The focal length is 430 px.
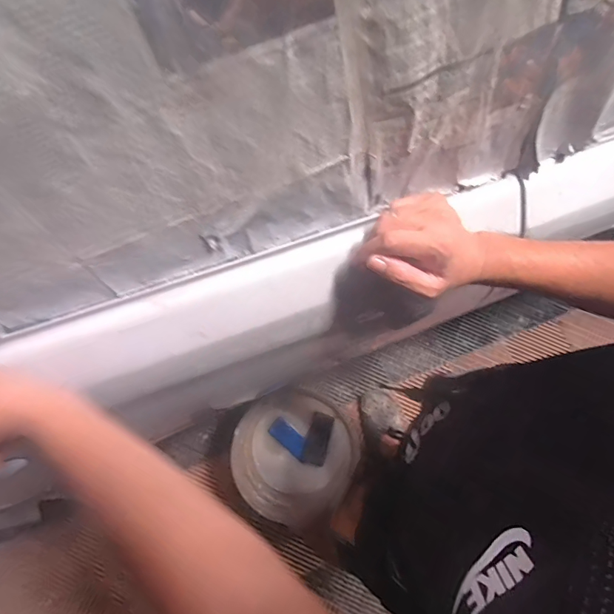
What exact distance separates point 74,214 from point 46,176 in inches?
1.33

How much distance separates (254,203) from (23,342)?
0.790 feet

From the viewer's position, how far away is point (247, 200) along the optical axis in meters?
0.36

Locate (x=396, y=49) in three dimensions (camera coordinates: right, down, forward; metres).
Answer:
(0.060, -0.174, 0.289)

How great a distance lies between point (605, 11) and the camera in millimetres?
312

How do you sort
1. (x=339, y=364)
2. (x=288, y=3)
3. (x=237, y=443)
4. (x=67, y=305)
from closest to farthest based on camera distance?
(x=288, y=3) < (x=67, y=305) < (x=237, y=443) < (x=339, y=364)

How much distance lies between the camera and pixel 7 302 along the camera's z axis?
1.159ft

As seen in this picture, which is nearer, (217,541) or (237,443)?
(217,541)

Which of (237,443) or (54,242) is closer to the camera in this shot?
(54,242)

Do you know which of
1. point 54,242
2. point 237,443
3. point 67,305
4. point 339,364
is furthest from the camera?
point 339,364

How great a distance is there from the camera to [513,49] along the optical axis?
12.41 inches

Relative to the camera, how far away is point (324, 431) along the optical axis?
1.24 m

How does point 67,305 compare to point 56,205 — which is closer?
point 56,205

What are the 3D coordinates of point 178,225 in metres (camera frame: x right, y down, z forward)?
(-0.106, -0.067, 0.351)

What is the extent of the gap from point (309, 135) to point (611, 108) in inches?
12.65

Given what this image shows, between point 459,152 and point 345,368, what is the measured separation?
105.6 cm

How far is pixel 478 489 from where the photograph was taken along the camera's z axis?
41.3cm

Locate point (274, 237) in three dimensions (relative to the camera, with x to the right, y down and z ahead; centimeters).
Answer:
(-3.2, -6.6, 40.8)

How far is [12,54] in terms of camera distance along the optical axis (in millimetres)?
226

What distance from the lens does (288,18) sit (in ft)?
0.84

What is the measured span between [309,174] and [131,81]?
0.482 feet

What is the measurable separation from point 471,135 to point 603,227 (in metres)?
0.32

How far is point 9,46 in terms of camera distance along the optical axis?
0.22 meters
